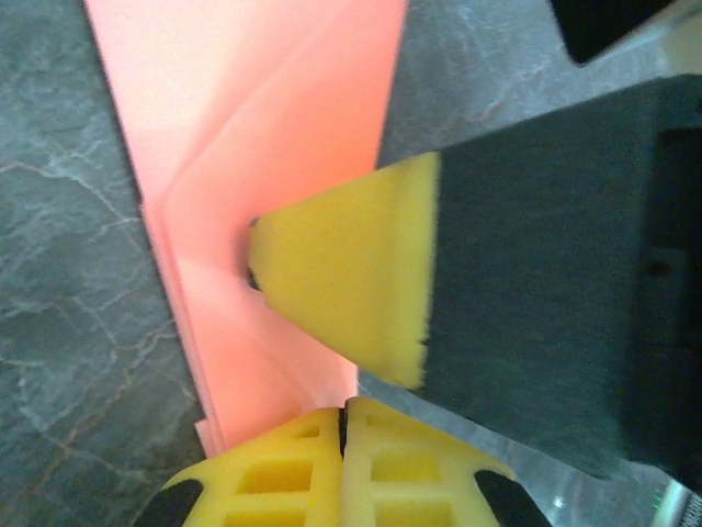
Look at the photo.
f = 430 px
depth from camera for the paper seen at column 264, row 132
(Unit: cm) Round it. Number only.
Answer:
9
depth from camera for the spot at pixel column 433, row 370
(Unit: cm) Round it. Number only.
Answer:
6
depth from camera for the spot at pixel column 477, row 421
(Unit: cm) Round it. Number only.
Answer:
6
depth from camera for the spot at pixel column 558, row 451
(Unit: cm) Round it. Number only.
Answer:
6
depth from camera for the spot at pixel column 336, row 283
(Unit: cm) Round it. Number only.
Answer:
7
depth from camera for the spot at pixel column 488, row 304
(Unit: cm) Round it. Number only.
Answer:
6
